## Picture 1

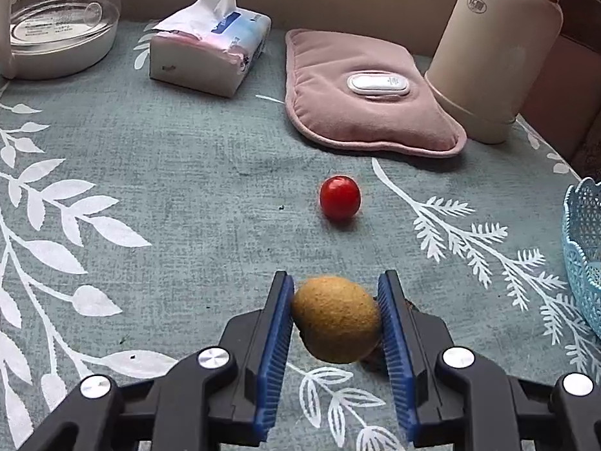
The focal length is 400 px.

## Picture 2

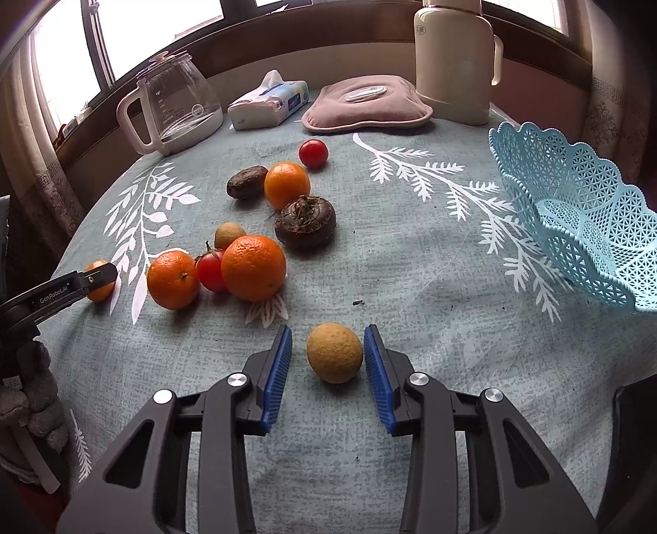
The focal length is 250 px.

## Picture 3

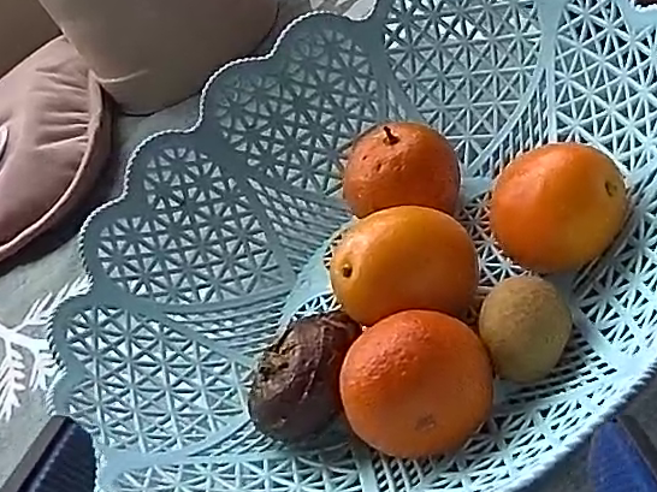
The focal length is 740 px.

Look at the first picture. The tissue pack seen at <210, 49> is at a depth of 33.2 centimeters.
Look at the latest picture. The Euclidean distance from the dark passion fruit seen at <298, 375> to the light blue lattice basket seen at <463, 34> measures 14.5 centimeters.
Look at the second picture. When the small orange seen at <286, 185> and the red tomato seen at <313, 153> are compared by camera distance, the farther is the red tomato.
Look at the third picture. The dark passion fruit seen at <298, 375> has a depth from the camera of 20.0 centimeters.
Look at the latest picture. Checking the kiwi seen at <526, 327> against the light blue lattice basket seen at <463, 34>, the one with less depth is the kiwi.
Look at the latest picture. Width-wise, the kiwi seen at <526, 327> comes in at 2.5 centimeters.
